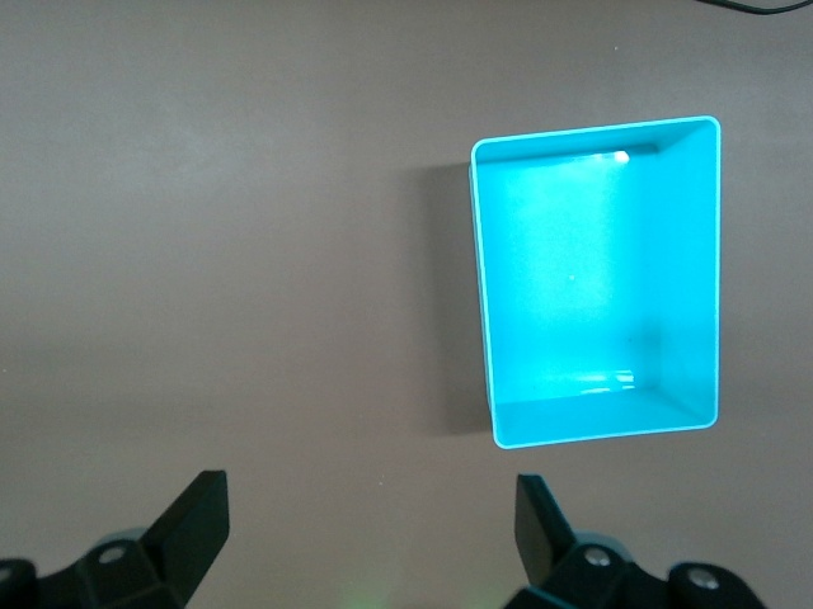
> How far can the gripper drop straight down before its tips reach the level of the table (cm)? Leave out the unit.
44.6
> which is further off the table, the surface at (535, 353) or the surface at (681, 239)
surface at (681, 239)
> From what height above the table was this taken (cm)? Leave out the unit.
59.7
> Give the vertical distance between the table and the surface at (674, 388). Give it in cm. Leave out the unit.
2.9
